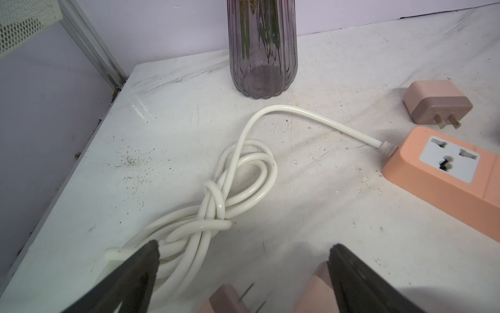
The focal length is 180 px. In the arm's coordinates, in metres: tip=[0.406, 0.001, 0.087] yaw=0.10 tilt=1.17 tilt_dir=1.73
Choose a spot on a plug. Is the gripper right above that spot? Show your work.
Plug: pixel (227, 299)
Spot straight below the gripper: (258, 274)
Gap right in the picture ≈ -0.020 m
Gap up in the picture ≈ -0.017 m
Picture right, in the arm's axes = (cos(yaw), sin(yaw)) = (cos(0.10), sin(0.10)) = (0.995, 0.100)
Picture up, in the arm's axes = (-sin(yaw), cos(yaw)) = (-0.100, 0.995)
Move = gap right * picture right + gap up * picture up = -0.020 * (0.995, 0.100) + (-0.017) * (-0.100, 0.995) = (-0.018, -0.019) m
Goal = tip + move = (0.406, 0.001) + (-0.018, -0.019) = (0.388, -0.018) m
Length of the move = sqrt((-0.018)^2 + (-0.019)^2) = 0.026 m
Lined up (within 0.02 m)? 0.026 >= 0.02, so no
